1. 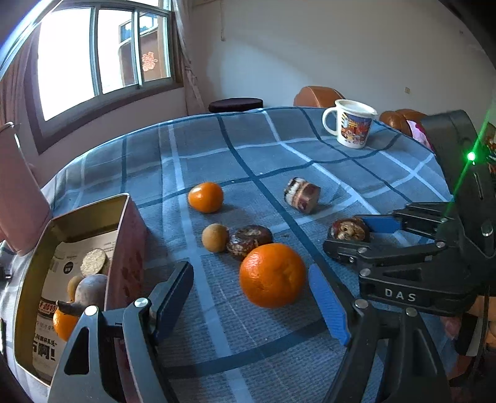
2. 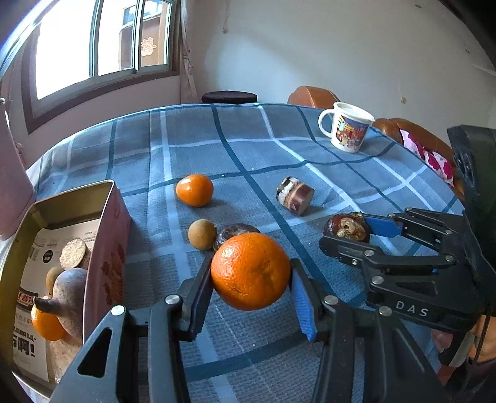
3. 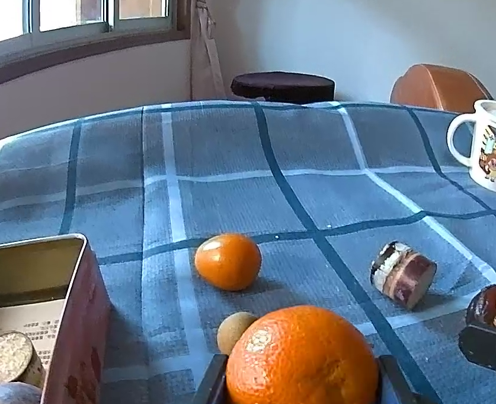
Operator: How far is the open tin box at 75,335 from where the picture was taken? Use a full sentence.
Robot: The open tin box at 75,335 has a depth from the camera of 14.4 centimetres.
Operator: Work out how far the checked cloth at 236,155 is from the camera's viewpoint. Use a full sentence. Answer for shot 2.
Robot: From where the picture was taken, the checked cloth at 236,155 is about 29.7 centimetres away.
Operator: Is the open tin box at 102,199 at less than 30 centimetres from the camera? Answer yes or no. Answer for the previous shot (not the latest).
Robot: yes
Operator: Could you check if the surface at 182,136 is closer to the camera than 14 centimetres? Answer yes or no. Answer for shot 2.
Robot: no
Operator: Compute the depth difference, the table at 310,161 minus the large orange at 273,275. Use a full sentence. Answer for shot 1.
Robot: Seen from the camera, the table at 310,161 lies further off than the large orange at 273,275 by about 18.2 centimetres.
